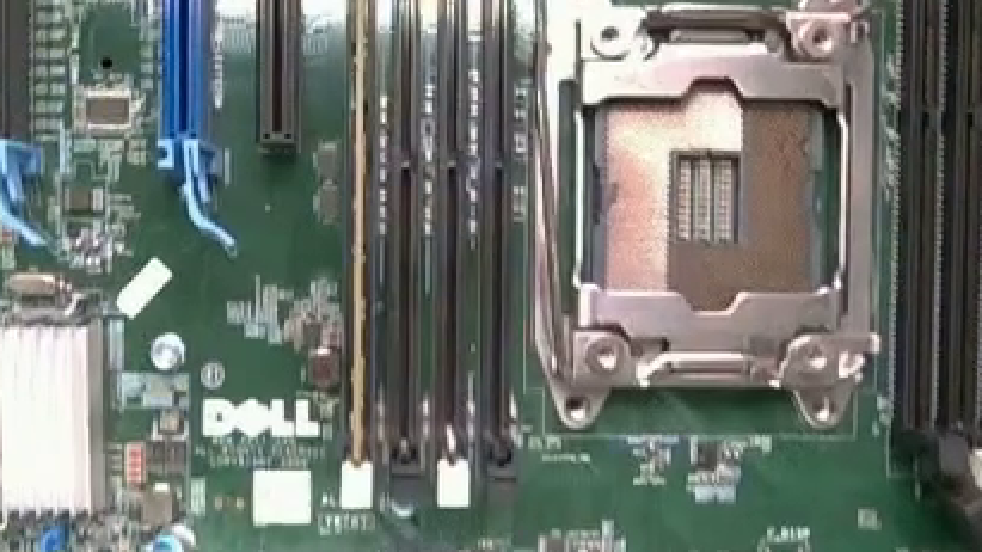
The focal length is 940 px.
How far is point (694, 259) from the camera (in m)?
0.21
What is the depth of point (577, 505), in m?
0.22
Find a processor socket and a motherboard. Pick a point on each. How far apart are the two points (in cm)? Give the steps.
Processor socket: pixel (706, 139), depth: about 21.1 cm
Motherboard: pixel (424, 158), depth: about 21.3 cm
Difference across the image: about 6.3 cm
Depth difference = 21.3 - 21.1 = 0.2 cm
Straight-line distance = sqrt(difference across the image^2 + depth difference^2) = sqrt(6.3^2 + 0.2^2) = 6.3 cm
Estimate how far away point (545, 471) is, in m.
0.22
